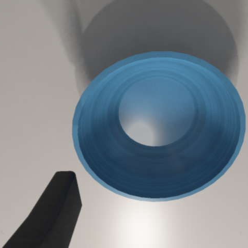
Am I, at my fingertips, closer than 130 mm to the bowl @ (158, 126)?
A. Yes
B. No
A

